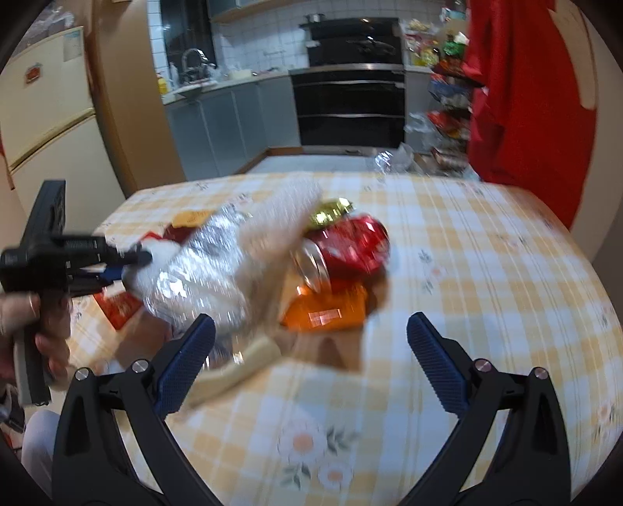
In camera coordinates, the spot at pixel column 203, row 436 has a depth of 144 millimeters.
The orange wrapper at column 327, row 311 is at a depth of 210 millimeters.
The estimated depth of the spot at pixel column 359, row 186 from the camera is 438 millimeters.
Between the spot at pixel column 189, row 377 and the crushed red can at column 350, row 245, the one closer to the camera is the spot at pixel column 189, row 377.
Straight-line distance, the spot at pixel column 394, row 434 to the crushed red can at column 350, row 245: 178 millimeters.
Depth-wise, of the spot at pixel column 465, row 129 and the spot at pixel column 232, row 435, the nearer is the spot at pixel column 232, row 435.
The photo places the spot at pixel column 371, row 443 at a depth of 135 millimeters.
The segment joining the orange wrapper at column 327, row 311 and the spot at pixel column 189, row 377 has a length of 147 millimeters.
